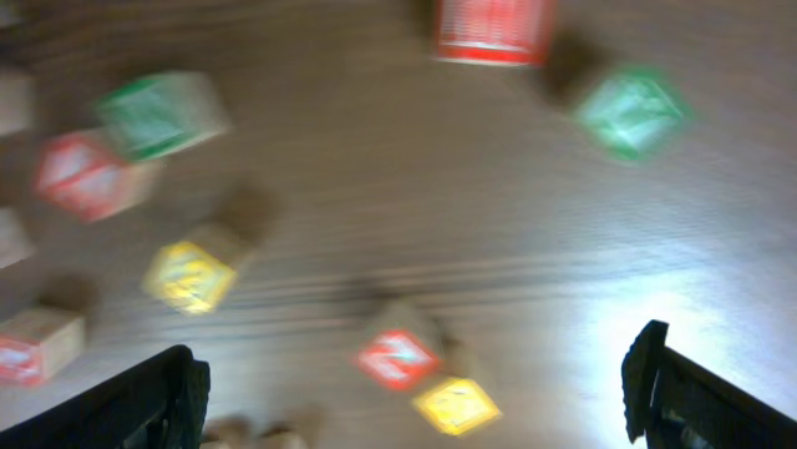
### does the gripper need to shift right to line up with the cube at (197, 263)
no

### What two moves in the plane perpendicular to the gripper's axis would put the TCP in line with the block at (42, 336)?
left: 0.197 meters, then down: 0.079 meters

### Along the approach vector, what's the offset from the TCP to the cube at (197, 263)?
0.097 meters

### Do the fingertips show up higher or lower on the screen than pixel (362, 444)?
higher

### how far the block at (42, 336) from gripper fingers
0.236 meters

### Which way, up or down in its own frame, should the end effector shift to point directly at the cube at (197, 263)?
down

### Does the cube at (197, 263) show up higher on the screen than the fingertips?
yes

